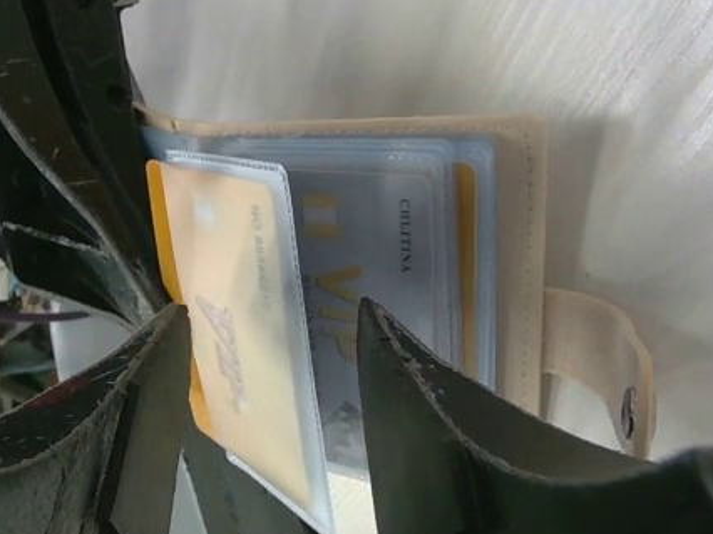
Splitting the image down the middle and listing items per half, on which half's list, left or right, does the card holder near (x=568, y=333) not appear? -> Left
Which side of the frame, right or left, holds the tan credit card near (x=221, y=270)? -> Left
